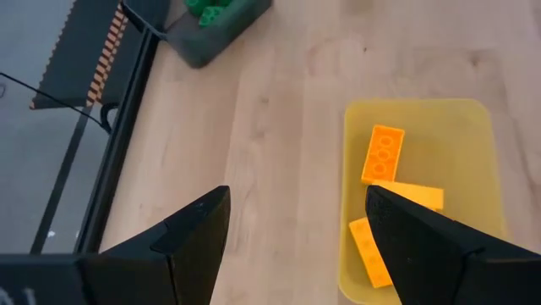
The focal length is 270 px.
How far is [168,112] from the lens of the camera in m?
0.397

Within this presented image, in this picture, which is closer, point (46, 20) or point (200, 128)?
point (200, 128)

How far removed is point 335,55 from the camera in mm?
370

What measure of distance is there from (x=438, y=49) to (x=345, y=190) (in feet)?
0.712

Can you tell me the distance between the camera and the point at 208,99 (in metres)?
0.390

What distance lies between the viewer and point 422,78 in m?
0.331

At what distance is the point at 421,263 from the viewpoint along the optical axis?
7.3cm

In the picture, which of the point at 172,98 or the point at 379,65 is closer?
the point at 379,65

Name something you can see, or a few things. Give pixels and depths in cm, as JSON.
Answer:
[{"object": "bin", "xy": [473, 119], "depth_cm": 25.3}]

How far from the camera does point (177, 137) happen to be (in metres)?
0.378

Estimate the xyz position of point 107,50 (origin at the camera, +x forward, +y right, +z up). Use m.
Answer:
(1.636, -0.994, 0.632)

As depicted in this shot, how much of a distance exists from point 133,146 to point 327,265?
304mm

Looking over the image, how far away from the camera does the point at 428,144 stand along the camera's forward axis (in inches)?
11.79

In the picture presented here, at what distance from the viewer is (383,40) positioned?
362 mm

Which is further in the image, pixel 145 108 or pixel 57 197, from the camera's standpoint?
pixel 57 197

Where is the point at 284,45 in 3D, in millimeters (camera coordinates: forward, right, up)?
(394, 17, 158)

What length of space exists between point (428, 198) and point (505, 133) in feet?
0.414

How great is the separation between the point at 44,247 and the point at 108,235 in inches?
54.47
